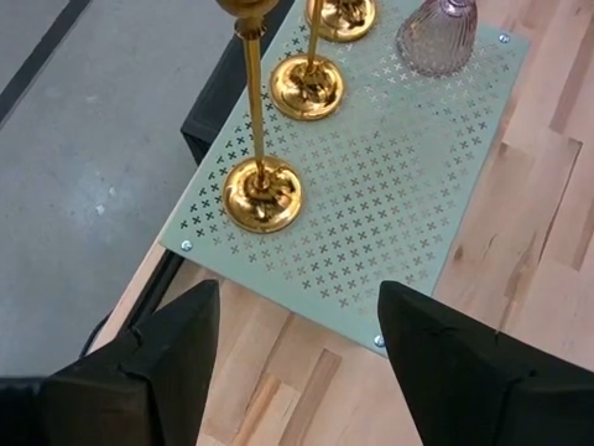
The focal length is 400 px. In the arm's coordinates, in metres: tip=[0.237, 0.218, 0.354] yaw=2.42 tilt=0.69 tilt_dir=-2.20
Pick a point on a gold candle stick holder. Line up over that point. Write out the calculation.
Gold candle stick holder: at (306, 82)
Going straight down, the gripper lands at: (301, 349)
Gap right in the picture ≈ 0.011 m
Gap up in the picture ≈ 0.216 m
Picture right, in the arm's axes = (cos(yaw), sin(yaw)) = (cos(2.42), sin(2.42)) = (-0.751, 0.661)
Picture up, in the arm's axes = (-sin(yaw), cos(yaw)) = (-0.661, -0.751)
Move = gap right * picture right + gap up * picture up = 0.011 * (-0.751, 0.661) + 0.216 * (-0.661, -0.751) = (-0.151, -0.155) m
Target = tip + move = (0.237, 0.218) + (-0.151, -0.155) = (0.086, 0.063) m
Length of the move = sqrt((-0.151)^2 + (-0.155)^2) = 0.216 m
Lined up to begin with (within 0.02 m)? 0.216 >= 0.02, so no
